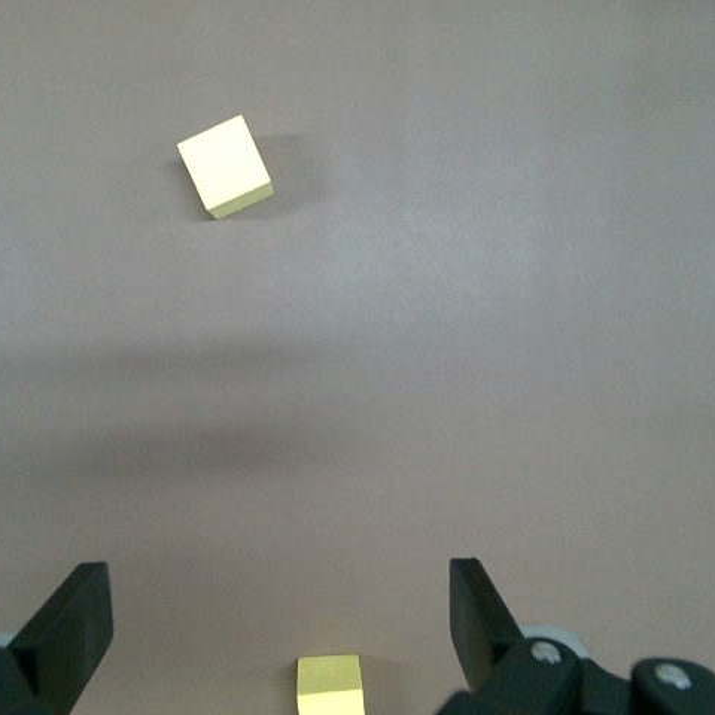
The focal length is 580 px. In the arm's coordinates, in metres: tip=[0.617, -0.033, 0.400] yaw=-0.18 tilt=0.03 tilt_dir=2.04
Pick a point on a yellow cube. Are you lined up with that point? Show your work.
Yellow cube: pixel (221, 157)
Where the gripper would land: (312, 383)
Error right in the picture ≈ -0.073 m
Error up in the picture ≈ 0.202 m
Picture right, in the arm's axes = (cos(yaw), sin(yaw)) = (cos(-0.18), sin(-0.18)) = (0.984, -0.179)
Picture up, in the arm's axes = (-sin(yaw), cos(yaw)) = (0.179, 0.984)
Move = error right × picture right + error up × picture up = -0.073 × (0.984, -0.179) + 0.202 × (0.179, 0.984) = (-0.036, 0.212) m
New position = tip + move = (0.617, -0.033) + (-0.036, 0.212) = (0.581, 0.179) m
Length of the move = √((-0.036)² + 0.212²) = 0.215 m
Lined up (within 0.02 m)? 0.215 ≥ 0.02, so no
